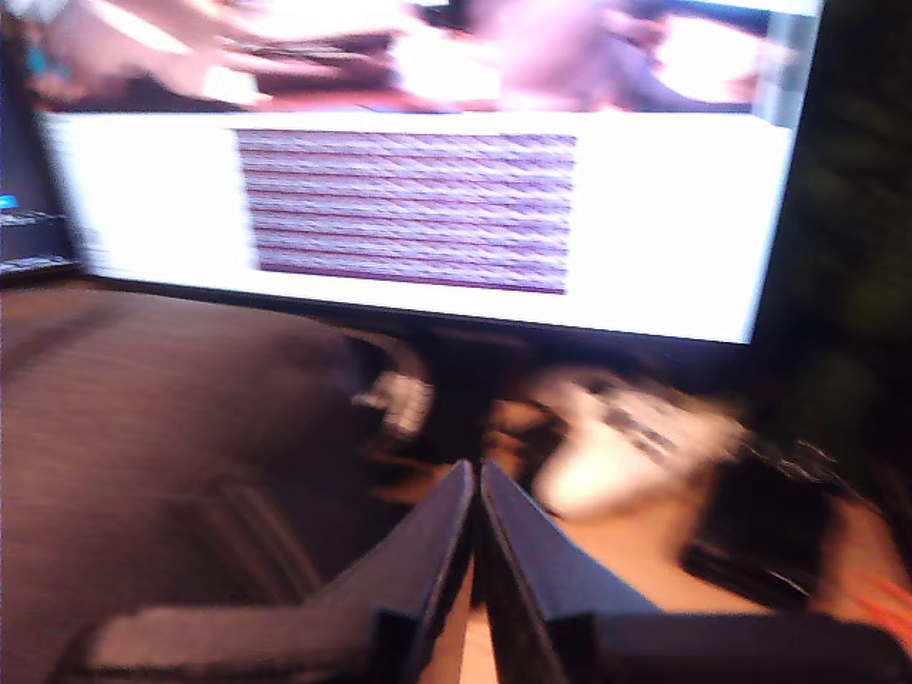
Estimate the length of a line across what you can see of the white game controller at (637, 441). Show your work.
Real size ≈ 13.5 cm
Opposite edges: (561, 443), (739, 440)
Size in pixels = √((739 − 561)² + (443 − 440)²) = 178 px
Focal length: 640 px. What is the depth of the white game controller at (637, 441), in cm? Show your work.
Distance = focal length × real size ÷ size in pixels = 640 × 13.5 ÷ 178 = 48.5 cm
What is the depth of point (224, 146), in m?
0.47
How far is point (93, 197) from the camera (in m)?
0.53
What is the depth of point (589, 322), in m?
0.46
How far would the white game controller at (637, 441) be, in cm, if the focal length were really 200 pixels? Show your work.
Distance = focal length × real size ÷ size in pixels = 200 × 13.5 ÷ 178 = 15.2 cm
